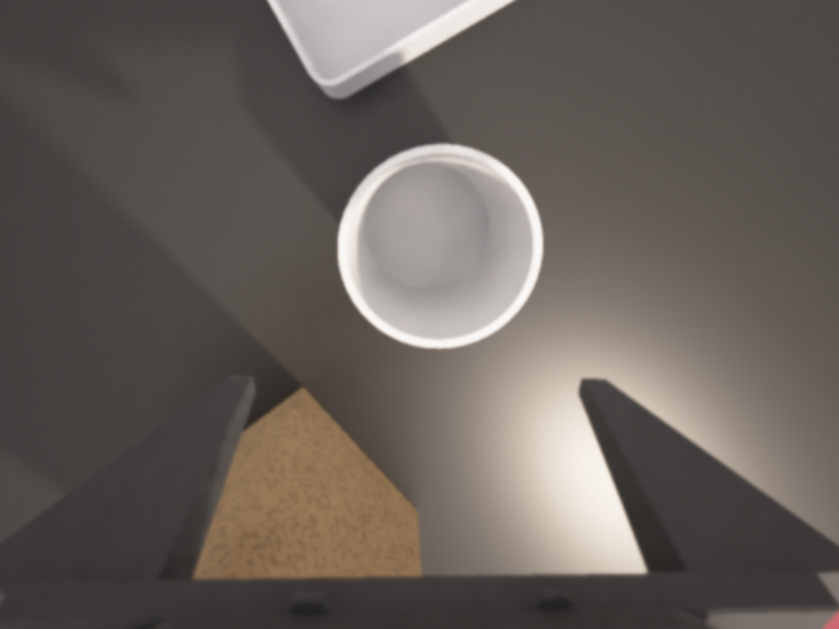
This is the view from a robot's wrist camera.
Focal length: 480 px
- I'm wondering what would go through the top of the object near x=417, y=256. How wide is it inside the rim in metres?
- 0.055 meters
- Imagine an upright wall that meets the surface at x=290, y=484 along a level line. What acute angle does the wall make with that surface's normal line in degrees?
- 90°
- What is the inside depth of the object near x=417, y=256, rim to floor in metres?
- 0.062 meters
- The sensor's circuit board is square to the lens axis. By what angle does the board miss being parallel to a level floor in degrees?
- 17°
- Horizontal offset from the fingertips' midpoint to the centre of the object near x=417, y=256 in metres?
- 0.030 meters
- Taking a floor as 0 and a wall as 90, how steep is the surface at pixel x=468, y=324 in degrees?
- 89°
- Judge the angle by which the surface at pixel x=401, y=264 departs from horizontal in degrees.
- 0°
